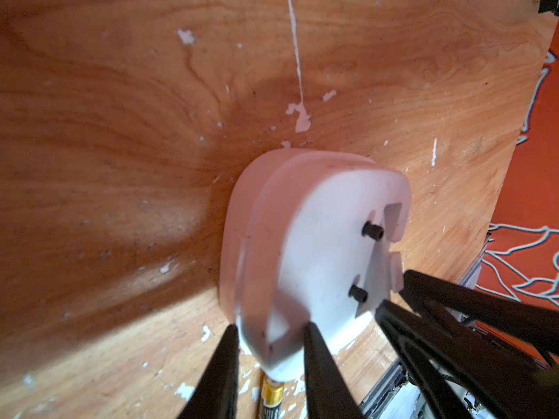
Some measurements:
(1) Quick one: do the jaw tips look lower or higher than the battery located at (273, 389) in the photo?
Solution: higher
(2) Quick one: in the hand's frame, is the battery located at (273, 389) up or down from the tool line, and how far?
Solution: 0.075 metres down
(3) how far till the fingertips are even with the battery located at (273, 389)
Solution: 0.019 metres
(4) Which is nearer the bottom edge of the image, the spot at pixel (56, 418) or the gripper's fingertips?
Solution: the spot at pixel (56, 418)
